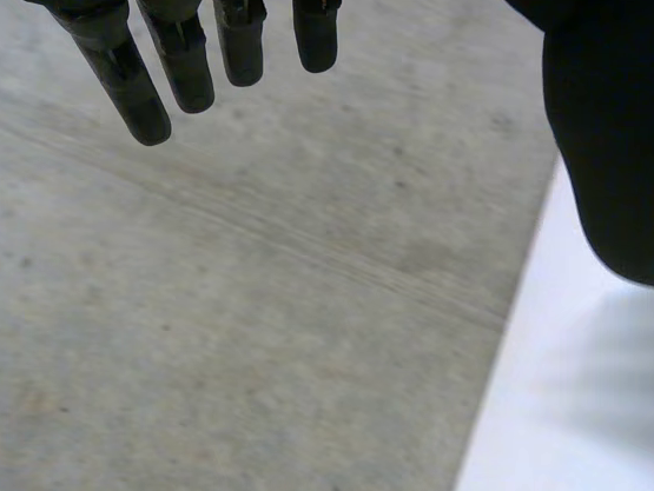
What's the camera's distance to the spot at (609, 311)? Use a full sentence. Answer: From the lens, the spot at (609, 311) is about 27.6 centimeters away.
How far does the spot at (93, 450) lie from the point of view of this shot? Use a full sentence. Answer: The range from the camera to the spot at (93, 450) is 44.2 centimeters.
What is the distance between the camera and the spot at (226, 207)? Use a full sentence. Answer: The spot at (226, 207) lies at roughly 50.0 centimeters from the camera.
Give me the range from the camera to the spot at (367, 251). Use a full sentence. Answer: From the viewpoint of this photo, the spot at (367, 251) is 48.6 centimeters away.
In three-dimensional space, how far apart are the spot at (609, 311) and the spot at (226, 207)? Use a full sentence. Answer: In the real scene, the spot at (609, 311) and the spot at (226, 207) are separated by 36.6 centimeters, point to point.
